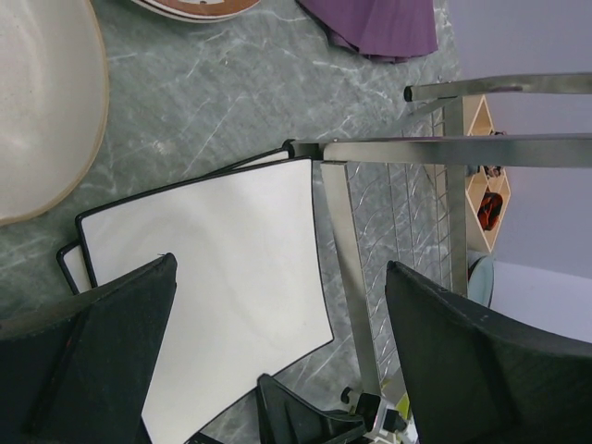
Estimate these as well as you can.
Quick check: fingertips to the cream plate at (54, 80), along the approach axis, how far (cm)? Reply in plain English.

Projected onto the approach axis, the distance from the fingertips to the cream plate at (54, 80) comes to 11.8 cm.

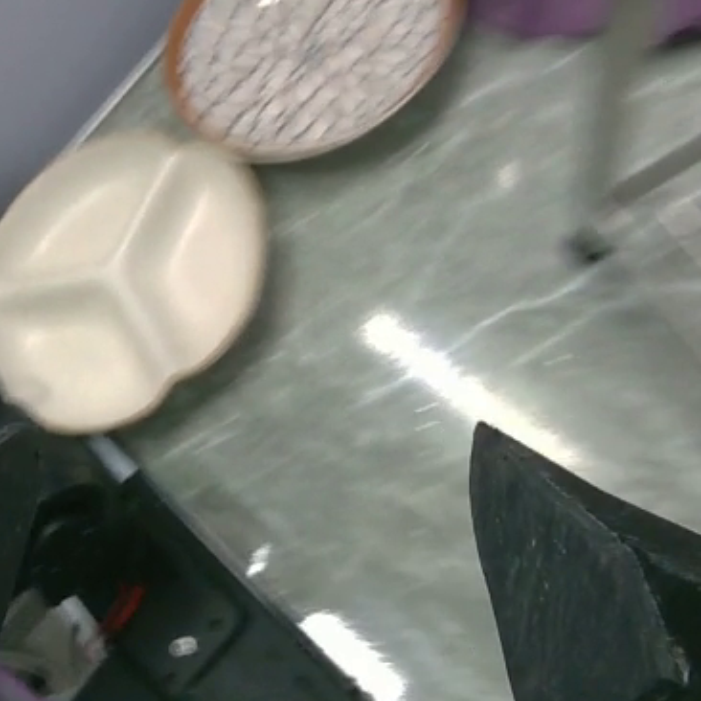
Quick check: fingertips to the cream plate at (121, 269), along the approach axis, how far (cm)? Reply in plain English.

Projected onto the approach axis, the distance from the fingertips to the cream plate at (121, 269) comes to 28.8 cm.

